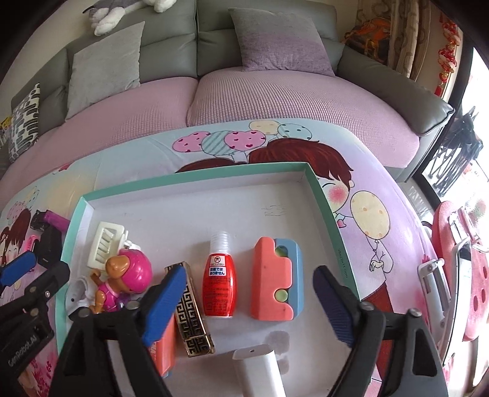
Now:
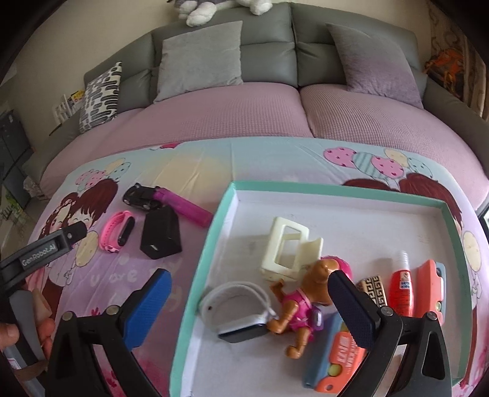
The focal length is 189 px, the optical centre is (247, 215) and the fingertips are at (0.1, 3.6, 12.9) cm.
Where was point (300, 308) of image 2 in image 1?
[107, 297]
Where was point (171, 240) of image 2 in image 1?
[51, 252]
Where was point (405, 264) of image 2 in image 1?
[222, 246]
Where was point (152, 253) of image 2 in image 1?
[46, 265]
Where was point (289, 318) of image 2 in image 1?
[101, 305]
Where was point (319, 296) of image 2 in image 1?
[119, 287]
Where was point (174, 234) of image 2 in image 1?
[54, 246]
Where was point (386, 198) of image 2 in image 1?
[221, 175]
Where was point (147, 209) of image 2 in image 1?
[43, 230]
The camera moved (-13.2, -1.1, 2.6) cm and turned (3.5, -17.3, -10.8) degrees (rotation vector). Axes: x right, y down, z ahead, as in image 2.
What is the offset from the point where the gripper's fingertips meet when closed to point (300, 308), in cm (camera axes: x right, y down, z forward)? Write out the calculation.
Match in image 1: (107, 297)
Lens distortion: too large to triangulate
Depth by eye ≈ 12.0 cm
Right of the camera ≈ 3.8 cm
Down from the camera ≈ 6.7 cm
Offset = (right, down, depth) − fingertips = (3.8, 6.7, 12.0) − (0.1, 3.6, 12.9) = (3.7, 3.1, -0.9) cm
Between the fingers? no
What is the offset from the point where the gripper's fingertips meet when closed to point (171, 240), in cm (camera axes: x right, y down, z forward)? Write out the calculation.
Match in image 1: (51, 252)
Lens distortion: too large to triangulate
Depth by eye ≈ 18.1 cm
Right of the camera ≈ -7.9 cm
Down from the camera ≈ 2.5 cm
Offset = (right, down, depth) − fingertips = (-7.9, 2.5, 18.1) − (0.1, 3.6, 12.9) = (-8.0, -1.1, 5.2) cm
Between the fingers? no
